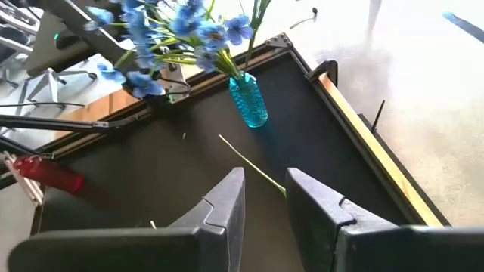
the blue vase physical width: 53 mm
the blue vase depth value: 459 mm
